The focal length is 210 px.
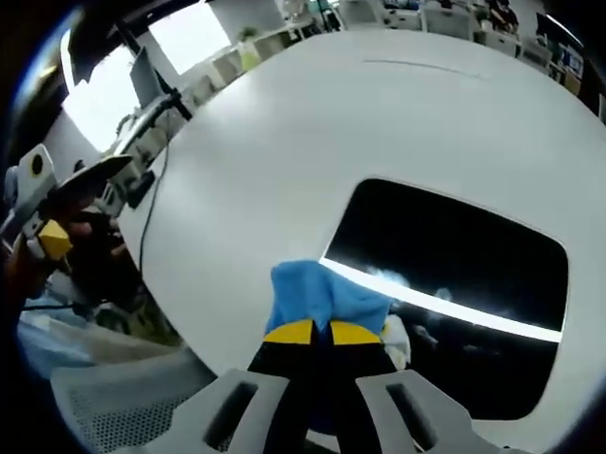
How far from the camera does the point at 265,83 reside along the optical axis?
0.417 metres

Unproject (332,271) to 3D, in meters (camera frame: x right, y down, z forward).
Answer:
(0.019, 0.029, 0.131)

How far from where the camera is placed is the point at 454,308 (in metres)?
0.101

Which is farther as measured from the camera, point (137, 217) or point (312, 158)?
point (137, 217)

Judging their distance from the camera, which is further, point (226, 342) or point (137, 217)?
point (137, 217)

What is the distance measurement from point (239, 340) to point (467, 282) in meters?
0.180

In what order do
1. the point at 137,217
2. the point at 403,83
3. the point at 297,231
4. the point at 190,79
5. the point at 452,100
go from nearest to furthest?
1. the point at 297,231
2. the point at 452,100
3. the point at 403,83
4. the point at 137,217
5. the point at 190,79

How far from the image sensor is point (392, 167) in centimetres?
17.5

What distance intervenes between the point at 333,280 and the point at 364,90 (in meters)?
0.295

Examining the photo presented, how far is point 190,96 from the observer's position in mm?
3451

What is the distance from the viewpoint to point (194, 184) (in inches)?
10.96

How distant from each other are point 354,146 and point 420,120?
0.314 feet

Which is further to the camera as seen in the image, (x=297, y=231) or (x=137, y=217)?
(x=137, y=217)

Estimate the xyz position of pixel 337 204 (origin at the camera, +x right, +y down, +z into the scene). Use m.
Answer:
(0.030, -0.020, 0.175)

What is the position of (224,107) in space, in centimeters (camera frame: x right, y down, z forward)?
(-19.9, -30.1, 42.5)

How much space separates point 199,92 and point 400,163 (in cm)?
519.6

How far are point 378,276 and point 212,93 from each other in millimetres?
5348

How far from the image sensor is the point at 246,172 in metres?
0.243

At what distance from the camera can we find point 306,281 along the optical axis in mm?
124

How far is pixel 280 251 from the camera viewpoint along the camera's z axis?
0.564 ft

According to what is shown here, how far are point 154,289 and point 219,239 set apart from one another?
12.8cm

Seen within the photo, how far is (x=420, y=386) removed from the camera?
44 millimetres

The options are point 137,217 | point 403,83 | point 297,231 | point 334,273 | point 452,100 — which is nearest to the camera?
point 334,273
